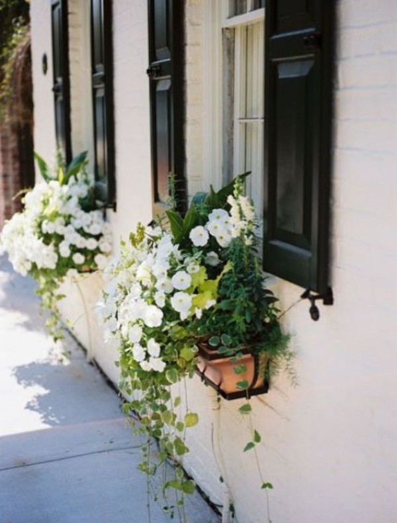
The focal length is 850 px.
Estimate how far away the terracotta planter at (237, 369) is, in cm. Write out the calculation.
Edge pixels: (195, 371), (268, 371)
Real size ≈ 27.6 cm
Size in pixels = 268 - 195 = 73 px
Depth = focal length × real size / size in pixels = 850 × 27.6 / 73 = 321.4 cm
